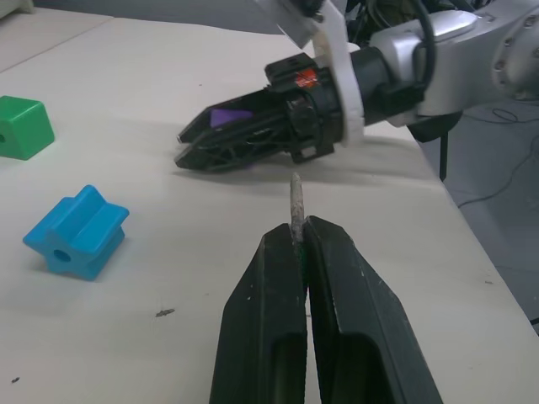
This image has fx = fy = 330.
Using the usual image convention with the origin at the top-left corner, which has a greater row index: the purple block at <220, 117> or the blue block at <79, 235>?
The blue block
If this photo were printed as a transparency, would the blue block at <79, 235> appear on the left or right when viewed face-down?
Right
